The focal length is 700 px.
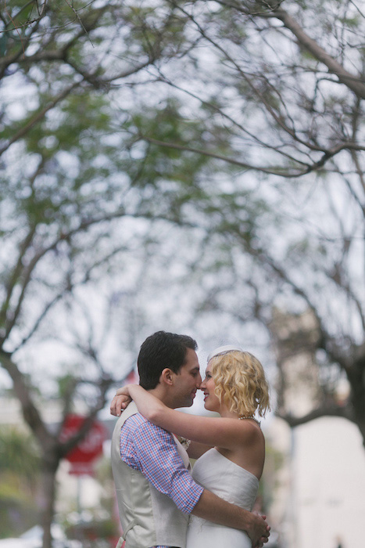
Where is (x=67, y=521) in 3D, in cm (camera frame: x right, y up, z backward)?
(-349, -751, -2114)

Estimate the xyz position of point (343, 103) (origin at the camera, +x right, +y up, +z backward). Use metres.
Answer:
(1.28, 1.35, -5.54)

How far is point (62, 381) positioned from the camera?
51.9ft

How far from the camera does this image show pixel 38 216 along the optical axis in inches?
384

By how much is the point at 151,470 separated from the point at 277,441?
45.7 meters

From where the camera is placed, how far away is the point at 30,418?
12984mm

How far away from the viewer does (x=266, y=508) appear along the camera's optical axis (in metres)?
27.4

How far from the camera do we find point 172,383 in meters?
3.11

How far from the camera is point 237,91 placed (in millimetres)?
6293

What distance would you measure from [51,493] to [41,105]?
24.2ft

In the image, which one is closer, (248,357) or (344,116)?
(248,357)

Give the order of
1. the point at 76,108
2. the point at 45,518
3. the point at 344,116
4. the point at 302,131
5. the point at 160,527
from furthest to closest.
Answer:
1. the point at 45,518
2. the point at 76,108
3. the point at 344,116
4. the point at 302,131
5. the point at 160,527

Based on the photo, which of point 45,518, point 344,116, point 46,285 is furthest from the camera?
point 45,518

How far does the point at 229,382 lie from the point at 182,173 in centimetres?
772

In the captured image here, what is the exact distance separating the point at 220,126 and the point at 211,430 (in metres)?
4.68

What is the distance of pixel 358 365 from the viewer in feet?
33.4

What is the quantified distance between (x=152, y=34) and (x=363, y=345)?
19.1ft

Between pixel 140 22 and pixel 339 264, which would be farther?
pixel 339 264

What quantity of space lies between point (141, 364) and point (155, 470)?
53cm

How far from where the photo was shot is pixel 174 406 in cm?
316

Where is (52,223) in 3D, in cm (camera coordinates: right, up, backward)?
(-186, 72, -1000)

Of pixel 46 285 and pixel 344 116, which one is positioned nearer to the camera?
pixel 344 116

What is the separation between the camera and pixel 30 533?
909 inches
